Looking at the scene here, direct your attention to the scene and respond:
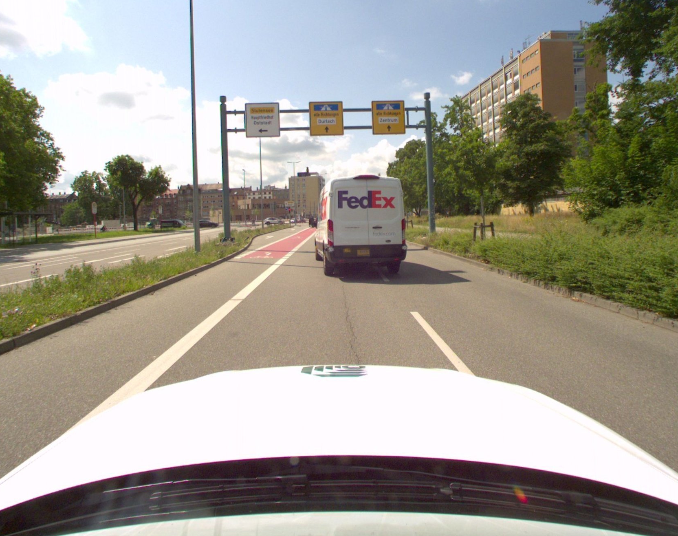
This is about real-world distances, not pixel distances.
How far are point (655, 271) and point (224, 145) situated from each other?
18070 millimetres

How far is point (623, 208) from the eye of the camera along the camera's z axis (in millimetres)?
16227

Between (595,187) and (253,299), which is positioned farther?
(595,187)

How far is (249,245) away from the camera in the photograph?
72.7ft

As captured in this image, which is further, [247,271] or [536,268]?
[247,271]

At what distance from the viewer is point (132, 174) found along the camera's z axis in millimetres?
52756

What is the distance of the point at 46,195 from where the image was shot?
5343 cm

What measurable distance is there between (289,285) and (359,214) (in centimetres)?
232

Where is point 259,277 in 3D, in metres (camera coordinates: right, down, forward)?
(-2.05, 0.23, 10.12)

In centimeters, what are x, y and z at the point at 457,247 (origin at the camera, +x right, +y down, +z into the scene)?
(436, -79, 1481)

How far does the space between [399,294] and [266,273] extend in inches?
174

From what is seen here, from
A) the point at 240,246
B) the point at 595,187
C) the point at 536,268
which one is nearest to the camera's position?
the point at 536,268

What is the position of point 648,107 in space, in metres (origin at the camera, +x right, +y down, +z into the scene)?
(19.85, -10.21, 24.88)

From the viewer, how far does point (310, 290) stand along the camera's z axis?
8.39 metres

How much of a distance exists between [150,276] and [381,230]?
546 centimetres

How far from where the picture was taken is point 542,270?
323 inches

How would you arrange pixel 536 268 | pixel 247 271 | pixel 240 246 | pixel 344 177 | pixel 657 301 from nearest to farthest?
pixel 657 301, pixel 536 268, pixel 344 177, pixel 247 271, pixel 240 246

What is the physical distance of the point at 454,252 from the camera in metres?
15.0

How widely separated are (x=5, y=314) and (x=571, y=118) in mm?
38465

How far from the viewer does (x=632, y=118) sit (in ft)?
69.8

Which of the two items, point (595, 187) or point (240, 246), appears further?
point (595, 187)

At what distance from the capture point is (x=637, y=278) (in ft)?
19.4

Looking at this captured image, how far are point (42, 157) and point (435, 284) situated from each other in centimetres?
4476
